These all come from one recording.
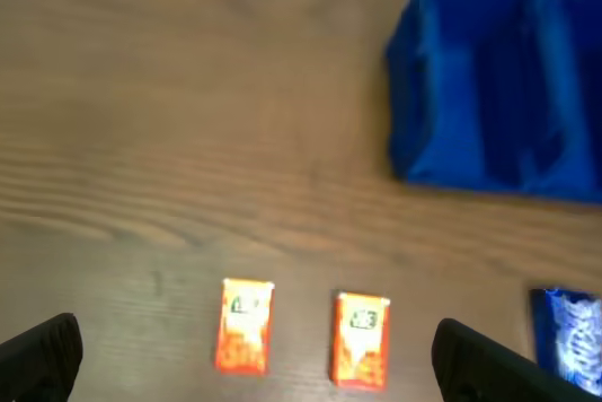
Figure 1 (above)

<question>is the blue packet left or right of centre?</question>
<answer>right</answer>
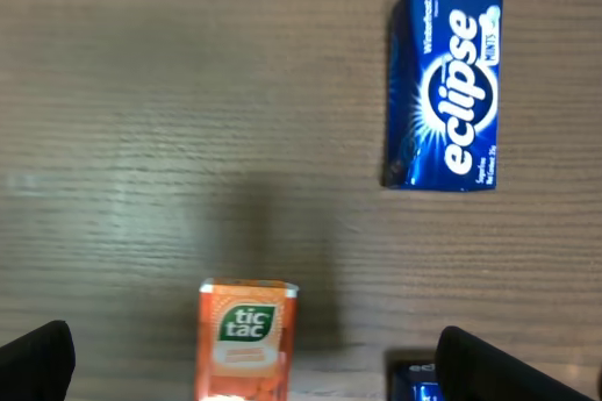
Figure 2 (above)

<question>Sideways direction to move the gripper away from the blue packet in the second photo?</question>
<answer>left</answer>
